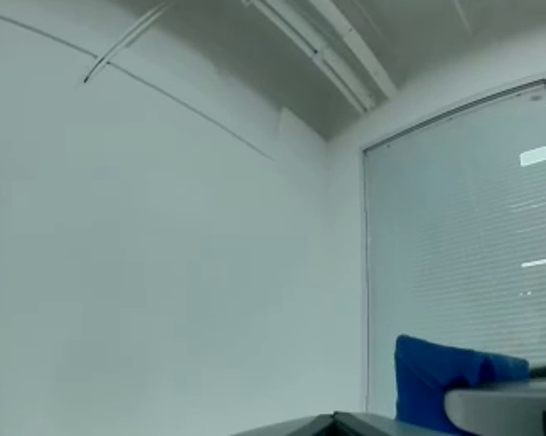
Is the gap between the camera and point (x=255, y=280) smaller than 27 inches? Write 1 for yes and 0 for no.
0
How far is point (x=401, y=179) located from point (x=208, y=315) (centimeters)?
Approximately 110.2 centimeters.
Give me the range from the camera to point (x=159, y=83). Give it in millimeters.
1085 millimeters.
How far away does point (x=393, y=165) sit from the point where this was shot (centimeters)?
The depth is 129.7 centimeters.
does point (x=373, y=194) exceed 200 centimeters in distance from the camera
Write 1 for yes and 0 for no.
0
